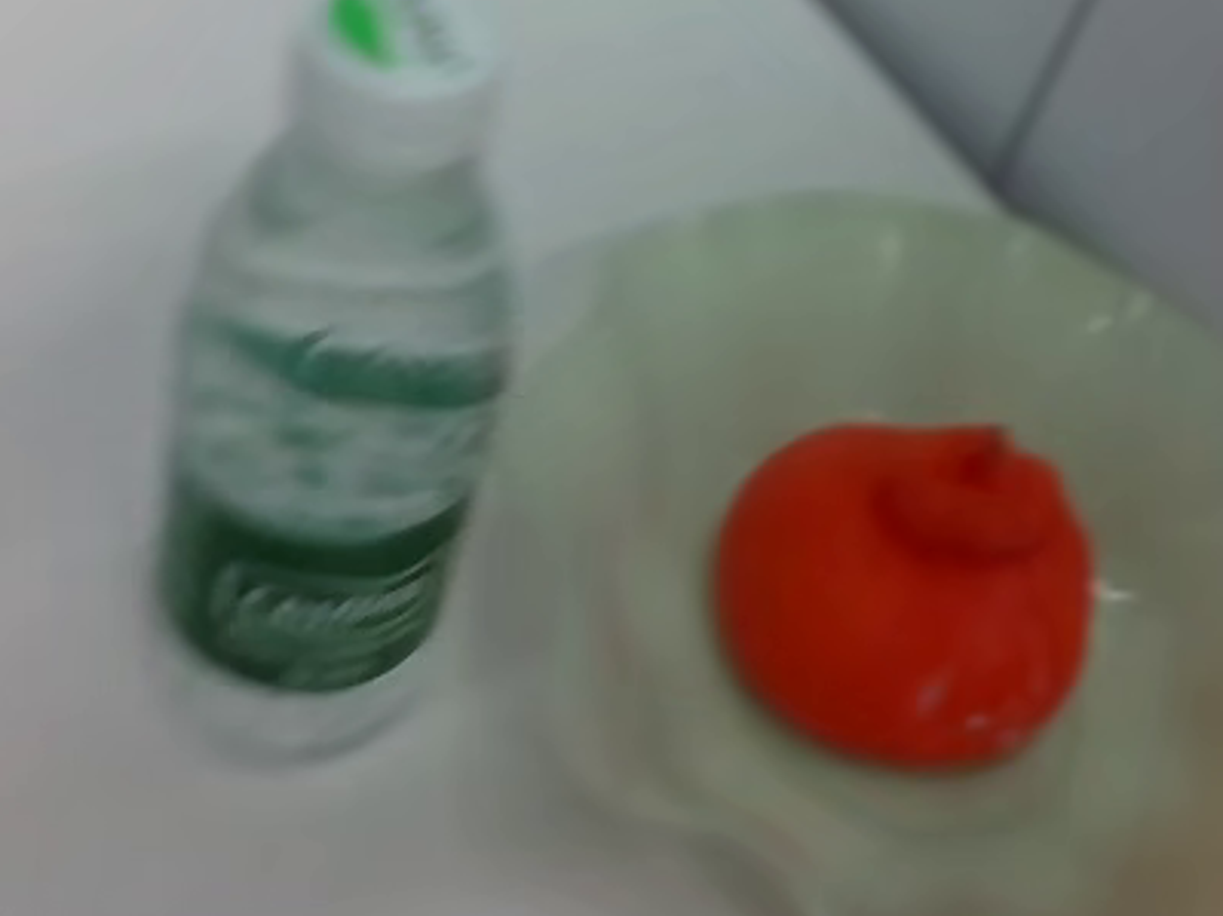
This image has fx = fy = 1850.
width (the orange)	87 millimeters
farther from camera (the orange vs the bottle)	the orange
